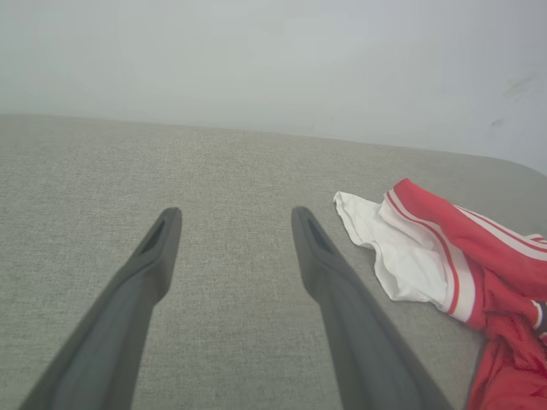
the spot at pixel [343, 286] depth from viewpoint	75 millimeters
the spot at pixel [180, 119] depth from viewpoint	542 millimeters
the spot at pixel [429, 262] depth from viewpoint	257 millimeters
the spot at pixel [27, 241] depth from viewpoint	196 millimeters
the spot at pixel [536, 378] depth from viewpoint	193 millimeters
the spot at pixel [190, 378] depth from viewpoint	164 millimeters
